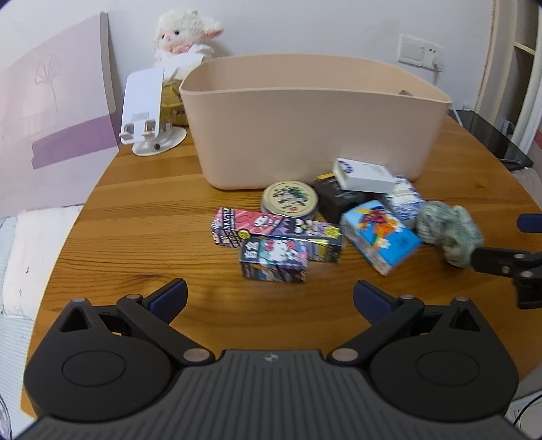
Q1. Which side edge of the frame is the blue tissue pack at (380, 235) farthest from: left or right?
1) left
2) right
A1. 1

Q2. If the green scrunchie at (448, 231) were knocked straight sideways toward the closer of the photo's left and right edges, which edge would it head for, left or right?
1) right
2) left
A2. 1

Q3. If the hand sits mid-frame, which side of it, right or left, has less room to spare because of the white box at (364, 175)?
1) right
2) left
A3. 1

